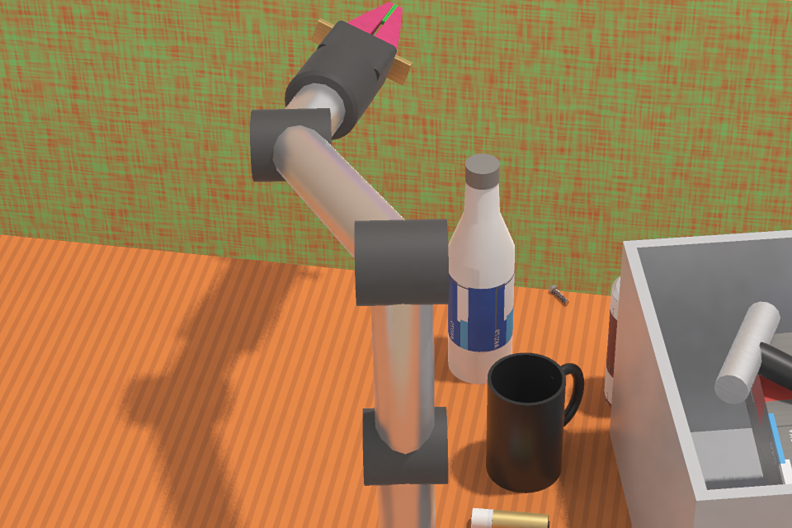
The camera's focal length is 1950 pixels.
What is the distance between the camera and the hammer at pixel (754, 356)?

1.52 meters

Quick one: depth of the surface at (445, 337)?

1.86 meters

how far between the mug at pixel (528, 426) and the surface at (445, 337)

0.23 meters

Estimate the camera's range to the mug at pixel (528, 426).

1.65 meters

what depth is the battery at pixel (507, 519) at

1.65 meters

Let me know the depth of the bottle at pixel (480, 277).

1.73 meters

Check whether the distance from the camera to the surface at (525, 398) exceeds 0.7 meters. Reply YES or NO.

YES

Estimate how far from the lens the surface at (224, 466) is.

1.73 meters

